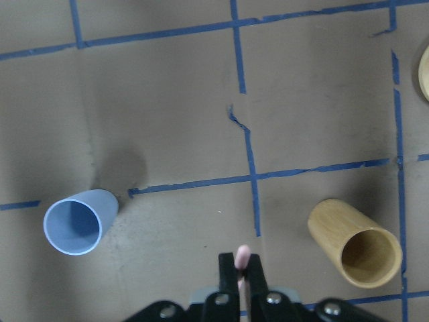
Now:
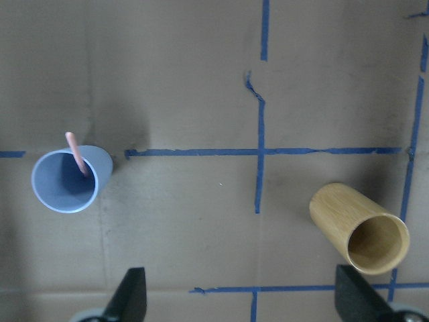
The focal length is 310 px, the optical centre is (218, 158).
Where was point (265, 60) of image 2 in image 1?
[244, 92]
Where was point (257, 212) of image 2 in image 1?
[258, 235]
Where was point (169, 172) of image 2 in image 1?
[170, 206]
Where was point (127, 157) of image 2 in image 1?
[131, 196]
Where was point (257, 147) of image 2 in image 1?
[248, 173]
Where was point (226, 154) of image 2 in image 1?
[221, 183]
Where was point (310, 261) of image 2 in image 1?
[317, 278]
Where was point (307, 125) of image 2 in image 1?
[293, 148]
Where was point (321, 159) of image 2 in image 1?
[312, 178]
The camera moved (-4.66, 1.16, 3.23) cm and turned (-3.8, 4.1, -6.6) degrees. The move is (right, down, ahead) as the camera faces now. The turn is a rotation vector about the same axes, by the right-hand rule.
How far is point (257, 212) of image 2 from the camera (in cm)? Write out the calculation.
Same point in image 1: (258, 235)
Lens distortion: small
Corrected for the turn = (258, 235) rotated by (3.8, -4.1, 6.6) degrees = (228, 216)
Parallax in x = 228 - 257 = -29 px
Pixels from centre = 228 - 218 = 10 px
Depth = (focal length × move right - pixels from centre × move ahead) / parallax = (310 × (-4.66) - 10 × 3.23) / (-29) = (-1444.6 - 32.3) / (-29) = -1476.9 / (-29) = 50.9 cm
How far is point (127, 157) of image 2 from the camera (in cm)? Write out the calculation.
Same point in image 1: (131, 196)
Lens distortion: small
Corrected for the turn = (131, 196) rotated by (3.8, -4.1, 6.6) degrees = (104, 164)
Parallax in x = 104 - 127 = -23 px
Pixels from centre = 104 - 218 = -114 px
Depth = (focal length × move right - pixels from centre × move ahead) / parallax = (310 × (-4.66) - (-114) × 3.23) / (-23) = (-1444.6 - (-368.22)) / (-23) = -1076.38 / (-23) = 46.8 cm
